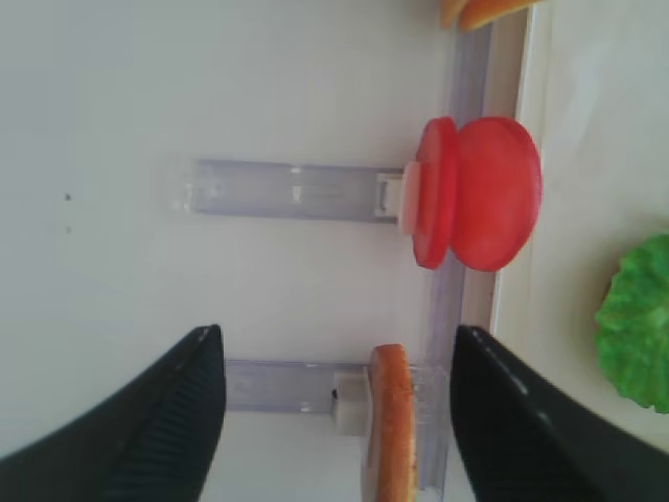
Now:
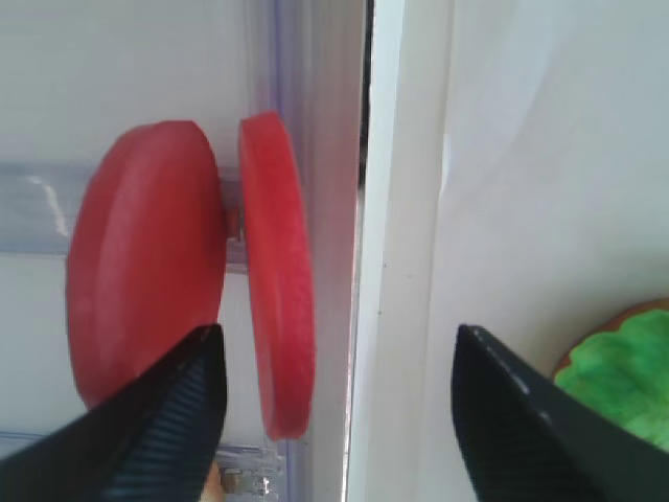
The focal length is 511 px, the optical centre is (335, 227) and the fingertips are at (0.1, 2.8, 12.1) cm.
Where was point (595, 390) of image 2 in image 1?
[634, 287]
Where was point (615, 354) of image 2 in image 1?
[642, 261]
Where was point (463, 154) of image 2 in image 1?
[553, 155]
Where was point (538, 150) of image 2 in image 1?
[591, 152]
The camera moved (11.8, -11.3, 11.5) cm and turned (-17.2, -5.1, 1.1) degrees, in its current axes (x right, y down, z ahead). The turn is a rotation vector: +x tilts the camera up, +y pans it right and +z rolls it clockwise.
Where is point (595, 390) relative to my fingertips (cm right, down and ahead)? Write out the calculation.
Same point in image 1: (634, 287)
Lens distortion: small
With the camera's turn undone = (634, 287) rotated by (17.2, 5.1, -1.1) degrees = (703, 124)
Parallax in y = 124 - 390 = -266 px
Pixels from centre = 124 - 227 = -103 px
Depth = (focal length * move down - pixels from centre * move ahead) / parallax = (511 * (-11.3) - (-103) * 11.5) / (-266) = (-5774.3 - (-1184.5)) / (-266) = -4589.8 / (-266) = 17.3 cm
Right of the camera: about 8.7 cm
Down from the camera: about 5.4 cm
From the fingertips = (right, down, depth) - fingertips = (8.7, 5.4, 17.3) - (0.1, 2.8, 12.1) = (8.6, 2.6, 5.2) cm
Between the fingers? no
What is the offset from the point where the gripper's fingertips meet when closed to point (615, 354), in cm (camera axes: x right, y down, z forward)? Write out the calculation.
Same point in image 1: (642, 261)
Lens distortion: small
With the camera's turn undone = (642, 261) rotated by (17.2, 5.1, -1.1) degrees = (717, 95)
Parallax in y = 95 - 354 = -259 px
Pixels from centre = 95 - 227 = -132 px
Depth = (focal length * move down - pixels from centre * move ahead) / parallax = (511 * (-11.3) - (-132) * 11.5) / (-259) = (-5774.3 - (-1518)) / (-259) = -4256.3 / (-259) = 16.4 cm
Right of the camera = (x - centre x) * depth / focal length = (615 - 335) * 16.4 / 511 = 9.0 cm
Down from the camera = (y - centre y) * depth / focal length = (354 - 227) * 16.4 / 511 = 4.1 cm
From the fingertips = (right, down, depth) - fingertips = (9.0, 4.1, 16.4) - (0.1, 2.8, 12.1) = (8.9, 1.3, 4.3) cm
Between the fingers? no
